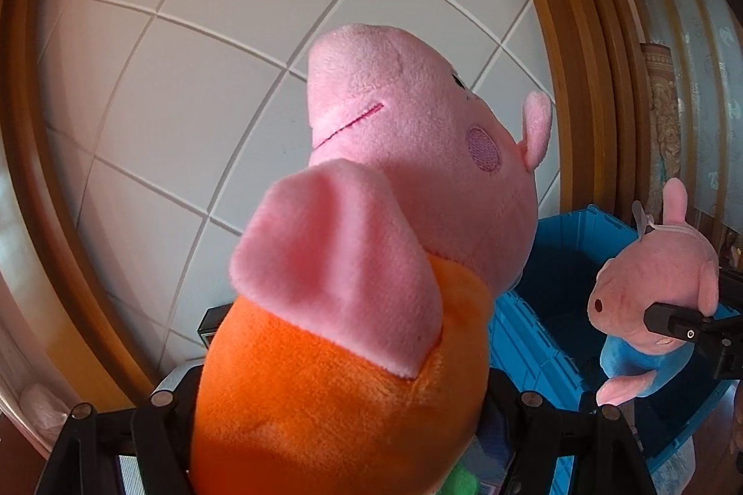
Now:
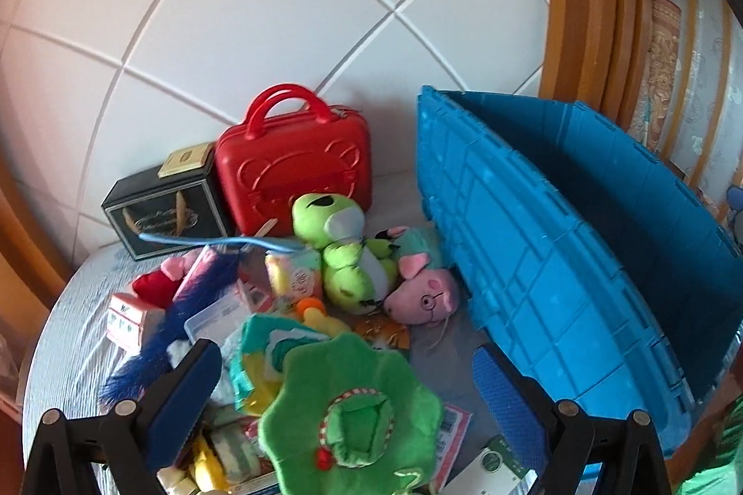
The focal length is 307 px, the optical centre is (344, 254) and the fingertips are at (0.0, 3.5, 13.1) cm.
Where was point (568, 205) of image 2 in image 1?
[550, 339]
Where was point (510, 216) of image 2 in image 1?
[518, 349]
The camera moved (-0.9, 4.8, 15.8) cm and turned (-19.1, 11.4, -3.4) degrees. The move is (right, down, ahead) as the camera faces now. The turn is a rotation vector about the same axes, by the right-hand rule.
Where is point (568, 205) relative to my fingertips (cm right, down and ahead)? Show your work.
Same point in image 1: (550, 339)
Lens distortion: significant, but it mostly cancels in the depth
Without the rotation = (550, 339) rotated by (19.1, -11.4, 3.4) degrees = (463, 240)
Shift in x = 463 − 568 = -105 px
Pixels from centre = 463 − 344 = 119 px
Depth = (focal length × move right − pixels from centre × move ahead) ÷ shift = (307 × (-0.9) − 119 × 15.8) ÷ (-105) = (-276.3 − 1880.2) ÷ (-105) = -2156.5 ÷ (-105) = 20.5 cm
Right of the camera ≈ 18.8 cm
Down from the camera ≈ -4.2 cm
Offset = (right, down, depth) − fingertips = (18.8, -4.2, 20.5) − (0.0, 3.5, 13.1) = (18.8, -7.7, 7.4) cm
Between the fingers? no
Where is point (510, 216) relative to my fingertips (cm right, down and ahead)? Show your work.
Same point in image 1: (518, 349)
Lens distortion: too large to triangulate
Depth ≈ 27.6 cm
Right of the camera ≈ 16.8 cm
Down from the camera ≈ -3.8 cm
Offset = (right, down, depth) − fingertips = (16.8, -3.8, 27.6) − (0.0, 3.5, 13.1) = (16.8, -7.3, 14.5) cm
Between the fingers? no
